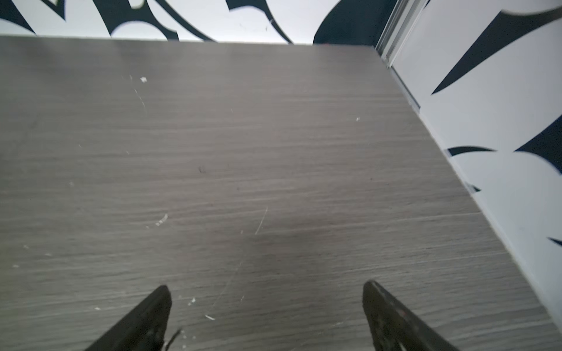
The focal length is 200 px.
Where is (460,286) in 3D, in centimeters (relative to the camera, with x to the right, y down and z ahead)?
(17.2, 9.9, 19.6)

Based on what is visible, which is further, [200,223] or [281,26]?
[281,26]

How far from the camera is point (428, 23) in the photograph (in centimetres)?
34.1

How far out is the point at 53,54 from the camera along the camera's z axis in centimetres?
31.3

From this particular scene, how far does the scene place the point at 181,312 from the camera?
157mm

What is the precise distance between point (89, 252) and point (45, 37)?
16.60 inches

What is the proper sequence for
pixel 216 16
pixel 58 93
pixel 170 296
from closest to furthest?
pixel 170 296
pixel 58 93
pixel 216 16

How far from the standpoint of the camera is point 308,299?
170mm

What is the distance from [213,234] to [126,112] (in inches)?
8.07

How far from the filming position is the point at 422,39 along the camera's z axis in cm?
35.4

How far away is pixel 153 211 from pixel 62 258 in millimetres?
75

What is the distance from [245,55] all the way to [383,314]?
402 mm

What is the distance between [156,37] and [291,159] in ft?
1.178

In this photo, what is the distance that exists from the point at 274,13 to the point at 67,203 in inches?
15.82

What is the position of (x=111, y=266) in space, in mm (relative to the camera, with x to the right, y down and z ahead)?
(-144, 72, 163)

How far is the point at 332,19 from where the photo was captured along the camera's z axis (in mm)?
385

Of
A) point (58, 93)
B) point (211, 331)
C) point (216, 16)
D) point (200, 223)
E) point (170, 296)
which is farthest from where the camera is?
point (216, 16)

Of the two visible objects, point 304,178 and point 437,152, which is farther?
point 437,152

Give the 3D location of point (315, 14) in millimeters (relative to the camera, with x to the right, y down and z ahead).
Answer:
(65, -285, 374)

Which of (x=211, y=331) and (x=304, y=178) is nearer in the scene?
(x=211, y=331)

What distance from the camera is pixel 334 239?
0.652 feet

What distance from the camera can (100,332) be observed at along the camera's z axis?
0.142 m

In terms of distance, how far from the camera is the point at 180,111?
10.42 inches
